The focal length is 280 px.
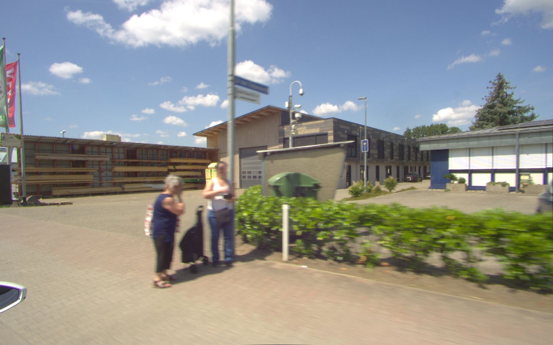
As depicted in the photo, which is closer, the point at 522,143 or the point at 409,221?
the point at 409,221

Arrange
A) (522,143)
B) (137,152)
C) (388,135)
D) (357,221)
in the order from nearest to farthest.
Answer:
(357,221) → (522,143) → (137,152) → (388,135)

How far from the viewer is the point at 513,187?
1583 centimetres

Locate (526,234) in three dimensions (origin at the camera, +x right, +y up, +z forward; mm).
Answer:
(2876, -634, 3262)

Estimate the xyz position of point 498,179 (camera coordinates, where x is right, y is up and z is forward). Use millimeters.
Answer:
(12814, -81, 16337)

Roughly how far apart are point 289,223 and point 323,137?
25.9 m

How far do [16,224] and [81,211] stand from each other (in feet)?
10.5

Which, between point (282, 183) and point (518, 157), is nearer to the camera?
point (282, 183)

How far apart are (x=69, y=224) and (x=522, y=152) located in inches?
822

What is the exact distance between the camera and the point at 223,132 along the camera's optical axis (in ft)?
137

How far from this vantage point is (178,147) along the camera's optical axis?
37.7m

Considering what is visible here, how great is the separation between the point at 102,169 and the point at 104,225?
29.8m

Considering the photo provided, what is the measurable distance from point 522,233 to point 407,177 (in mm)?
44819

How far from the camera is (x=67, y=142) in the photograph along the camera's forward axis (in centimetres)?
3030

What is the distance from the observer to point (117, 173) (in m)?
34.4

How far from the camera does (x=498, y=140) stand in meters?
15.9

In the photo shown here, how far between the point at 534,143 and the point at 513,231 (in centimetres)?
1601

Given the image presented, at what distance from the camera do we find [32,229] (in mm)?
7443

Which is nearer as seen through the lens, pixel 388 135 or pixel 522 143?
pixel 522 143

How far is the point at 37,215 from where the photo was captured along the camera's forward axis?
1004 centimetres

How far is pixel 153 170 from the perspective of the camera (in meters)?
36.5

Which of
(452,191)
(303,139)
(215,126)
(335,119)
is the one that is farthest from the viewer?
(215,126)

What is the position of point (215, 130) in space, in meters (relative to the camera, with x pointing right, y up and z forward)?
(-8.99, 6.66, 41.62)
